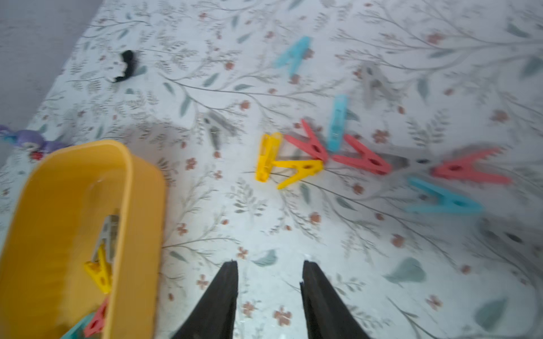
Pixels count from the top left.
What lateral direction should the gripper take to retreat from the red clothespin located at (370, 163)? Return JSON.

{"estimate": "left"}

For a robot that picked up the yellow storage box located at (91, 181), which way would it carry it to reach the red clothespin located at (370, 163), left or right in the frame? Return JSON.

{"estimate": "right"}

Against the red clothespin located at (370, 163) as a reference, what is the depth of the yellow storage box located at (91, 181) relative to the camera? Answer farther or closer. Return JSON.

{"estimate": "farther"}

